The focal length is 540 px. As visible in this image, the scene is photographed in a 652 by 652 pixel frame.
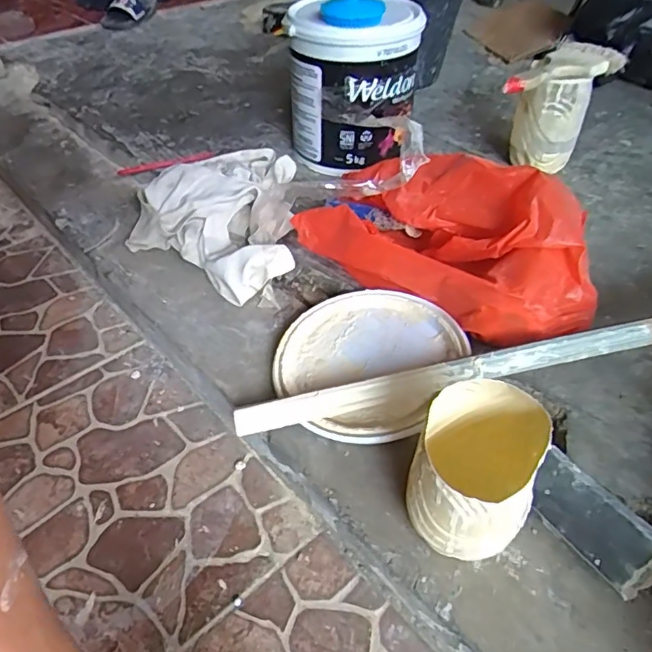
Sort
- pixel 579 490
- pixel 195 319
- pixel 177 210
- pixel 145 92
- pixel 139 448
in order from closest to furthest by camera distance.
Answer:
pixel 579 490
pixel 139 448
pixel 195 319
pixel 177 210
pixel 145 92

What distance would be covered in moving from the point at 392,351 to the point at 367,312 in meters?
0.060

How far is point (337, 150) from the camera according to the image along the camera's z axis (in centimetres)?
74.7

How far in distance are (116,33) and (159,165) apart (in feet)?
2.453

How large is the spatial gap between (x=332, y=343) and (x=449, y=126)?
0.507 metres

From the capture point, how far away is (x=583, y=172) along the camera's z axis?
0.735m

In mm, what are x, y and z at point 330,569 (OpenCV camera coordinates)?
(3, 185, 410)

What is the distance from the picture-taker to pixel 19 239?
764 mm

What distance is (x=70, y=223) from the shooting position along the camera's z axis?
72.3 centimetres

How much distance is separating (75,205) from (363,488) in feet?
1.921

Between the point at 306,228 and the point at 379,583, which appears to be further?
the point at 306,228

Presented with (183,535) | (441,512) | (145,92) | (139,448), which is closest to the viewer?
(441,512)

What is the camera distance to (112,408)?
0.532 m

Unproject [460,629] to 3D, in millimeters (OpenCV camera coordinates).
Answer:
(86, 195, 347)

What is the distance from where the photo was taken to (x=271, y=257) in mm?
574

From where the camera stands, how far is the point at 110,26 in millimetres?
1349

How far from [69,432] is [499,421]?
15.26 inches

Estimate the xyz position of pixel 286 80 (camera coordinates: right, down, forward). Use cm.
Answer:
(-7.6, -47.1, 103.9)

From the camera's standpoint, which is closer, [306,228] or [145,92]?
[306,228]

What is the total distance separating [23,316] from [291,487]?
40.2 cm

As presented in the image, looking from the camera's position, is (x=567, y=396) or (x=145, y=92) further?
(x=145, y=92)

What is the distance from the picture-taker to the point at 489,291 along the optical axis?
1.551 feet

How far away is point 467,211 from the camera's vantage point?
556 mm
